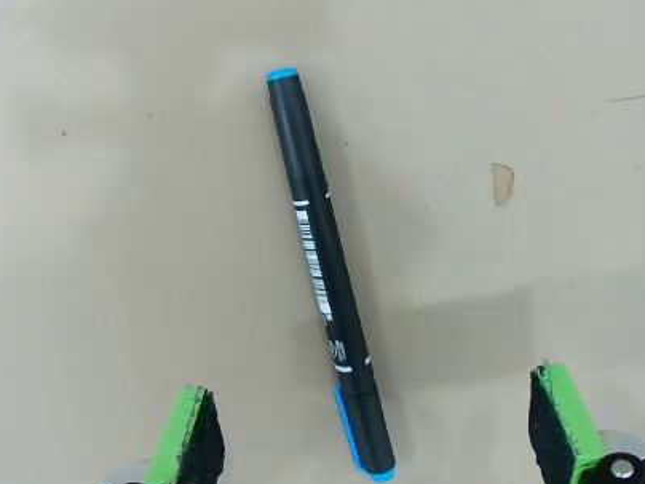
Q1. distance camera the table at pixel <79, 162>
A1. 6.3 inches

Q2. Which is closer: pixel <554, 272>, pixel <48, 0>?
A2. Pixel <48, 0>

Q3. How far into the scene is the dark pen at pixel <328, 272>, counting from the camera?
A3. 6.3 inches

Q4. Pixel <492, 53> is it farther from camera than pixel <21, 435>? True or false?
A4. False

